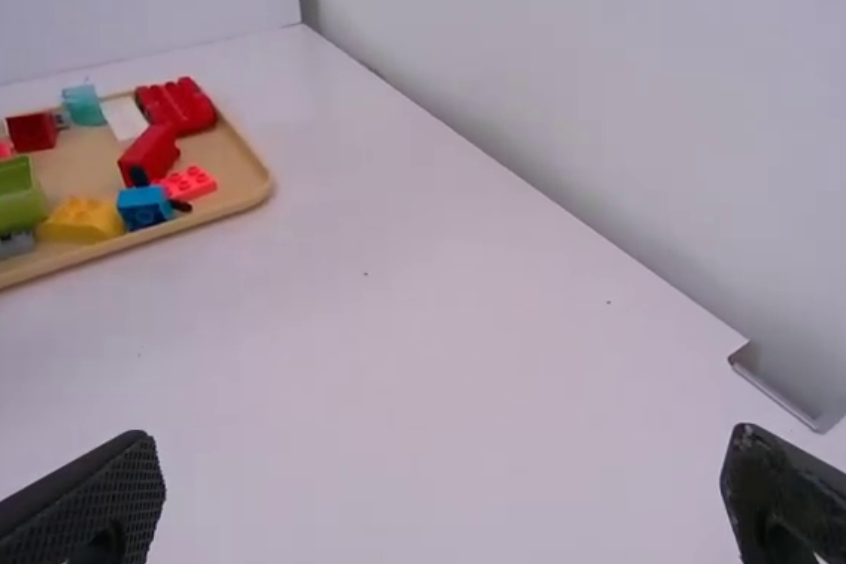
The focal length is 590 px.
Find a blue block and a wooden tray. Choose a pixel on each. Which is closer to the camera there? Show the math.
Blue block: at (143, 208), depth ~ 44.1 cm
Wooden tray: at (78, 167), depth ~ 53.0 cm
Comparison: 44.1 < 53.0
Closer: blue block
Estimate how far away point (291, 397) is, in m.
0.34
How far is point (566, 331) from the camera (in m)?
0.39
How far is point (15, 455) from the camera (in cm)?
31.3
